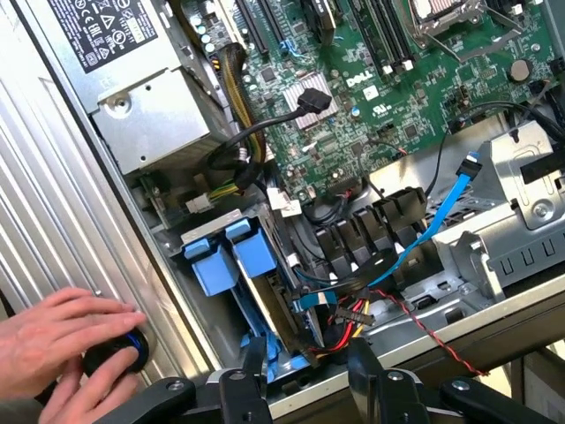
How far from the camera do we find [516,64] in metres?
0.35

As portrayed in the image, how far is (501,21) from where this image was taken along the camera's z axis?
13.37 inches

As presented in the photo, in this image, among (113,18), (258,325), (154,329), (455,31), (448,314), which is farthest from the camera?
(154,329)

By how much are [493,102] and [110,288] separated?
1.550 ft

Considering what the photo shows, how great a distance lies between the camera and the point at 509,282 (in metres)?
0.30

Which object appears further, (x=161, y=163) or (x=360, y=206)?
(x=360, y=206)

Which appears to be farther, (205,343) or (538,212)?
(538,212)

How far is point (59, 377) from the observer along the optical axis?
36.6 cm

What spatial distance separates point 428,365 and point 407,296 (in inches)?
2.94

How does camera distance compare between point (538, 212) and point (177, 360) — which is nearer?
point (538, 212)

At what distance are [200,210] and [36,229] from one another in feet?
0.80

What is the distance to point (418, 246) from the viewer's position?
0.972 ft

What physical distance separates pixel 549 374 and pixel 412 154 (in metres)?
0.23

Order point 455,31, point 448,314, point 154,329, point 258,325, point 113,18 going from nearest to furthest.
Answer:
point 113,18, point 448,314, point 258,325, point 455,31, point 154,329

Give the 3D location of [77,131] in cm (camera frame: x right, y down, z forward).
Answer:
(-22.9, -9.5, 38.6)

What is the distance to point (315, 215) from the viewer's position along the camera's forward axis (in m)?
0.38

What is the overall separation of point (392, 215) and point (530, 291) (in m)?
0.11

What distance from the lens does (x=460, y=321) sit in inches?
9.10

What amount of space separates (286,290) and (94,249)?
272 millimetres

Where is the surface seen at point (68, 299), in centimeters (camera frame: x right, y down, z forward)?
(-23.1, 9.1, 37.2)

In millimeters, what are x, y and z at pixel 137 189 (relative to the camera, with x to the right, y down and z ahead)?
(-98, -18, 234)

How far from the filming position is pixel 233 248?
244 mm

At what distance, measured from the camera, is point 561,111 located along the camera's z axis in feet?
1.23
